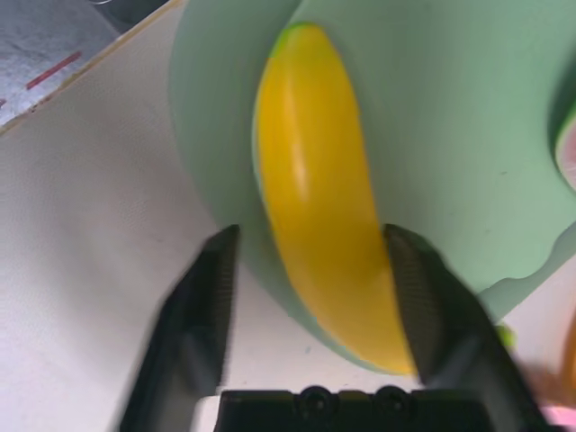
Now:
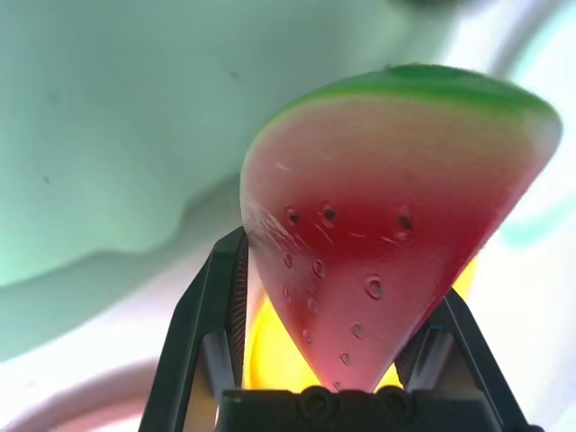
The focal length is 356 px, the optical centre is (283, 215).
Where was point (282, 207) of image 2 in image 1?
moved
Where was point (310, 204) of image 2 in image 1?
moved
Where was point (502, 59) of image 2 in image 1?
out of view
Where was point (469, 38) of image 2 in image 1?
out of view
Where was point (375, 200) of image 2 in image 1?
out of view
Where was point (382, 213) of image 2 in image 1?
moved
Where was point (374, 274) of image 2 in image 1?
moved
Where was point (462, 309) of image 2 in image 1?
on the gripper
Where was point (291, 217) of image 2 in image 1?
moved
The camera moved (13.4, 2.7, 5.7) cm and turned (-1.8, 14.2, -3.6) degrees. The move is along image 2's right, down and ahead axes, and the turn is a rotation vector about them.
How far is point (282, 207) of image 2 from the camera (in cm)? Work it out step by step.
In image 1: it moved, so can't triangulate
Depth ≈ 9.6 cm
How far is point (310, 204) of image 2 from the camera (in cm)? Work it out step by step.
In image 1: it moved, so can't triangulate
Depth ≈ 8.6 cm
